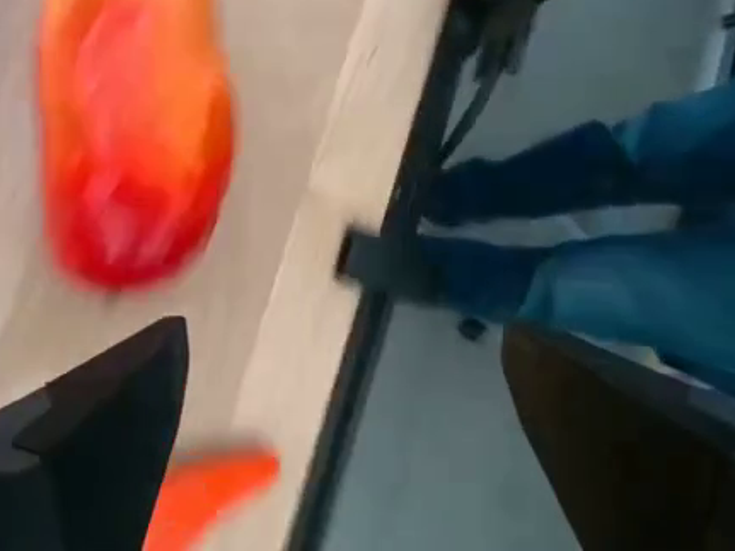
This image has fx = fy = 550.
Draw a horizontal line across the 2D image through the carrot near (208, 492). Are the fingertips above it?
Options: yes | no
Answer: yes
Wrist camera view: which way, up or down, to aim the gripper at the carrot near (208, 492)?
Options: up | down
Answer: down
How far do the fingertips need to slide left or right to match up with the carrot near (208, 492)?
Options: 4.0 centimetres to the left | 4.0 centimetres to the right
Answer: 4.0 centimetres to the left
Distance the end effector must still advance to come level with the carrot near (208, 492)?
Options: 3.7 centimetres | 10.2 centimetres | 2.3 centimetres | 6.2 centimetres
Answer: 6.2 centimetres
